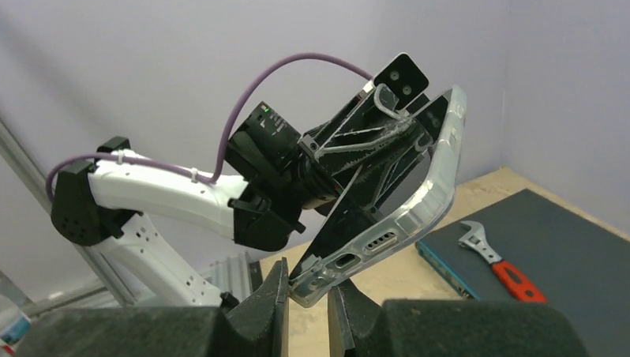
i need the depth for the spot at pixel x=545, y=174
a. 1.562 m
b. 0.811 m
b

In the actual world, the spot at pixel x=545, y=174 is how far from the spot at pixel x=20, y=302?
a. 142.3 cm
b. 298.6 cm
a

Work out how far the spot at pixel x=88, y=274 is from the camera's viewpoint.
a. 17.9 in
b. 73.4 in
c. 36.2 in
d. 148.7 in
c

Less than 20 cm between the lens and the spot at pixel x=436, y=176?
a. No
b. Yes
b

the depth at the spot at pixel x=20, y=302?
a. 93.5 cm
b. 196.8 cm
a

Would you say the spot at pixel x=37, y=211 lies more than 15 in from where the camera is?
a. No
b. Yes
b

